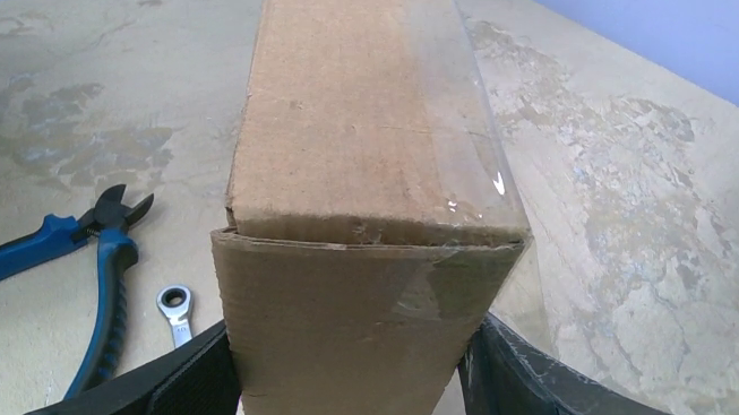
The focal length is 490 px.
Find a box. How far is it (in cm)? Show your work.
Pixel: (367, 250)
Opposite edges: (213, 240), (515, 190)
Apparent size = sqrt((515 - 213)**2 + (240 - 190)**2) = 306 px
Physical size ~ 6.4 cm
Depth = focal length * physical size / apparent size = 490 * 6.4 / 306 = 10.2 cm
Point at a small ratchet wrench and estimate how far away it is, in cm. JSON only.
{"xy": [173, 299], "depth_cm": 28.1}
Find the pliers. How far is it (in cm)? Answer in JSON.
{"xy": [63, 233], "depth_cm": 27.8}
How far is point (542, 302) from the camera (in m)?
0.312
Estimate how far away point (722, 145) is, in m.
0.458
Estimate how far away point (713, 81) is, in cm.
55.6
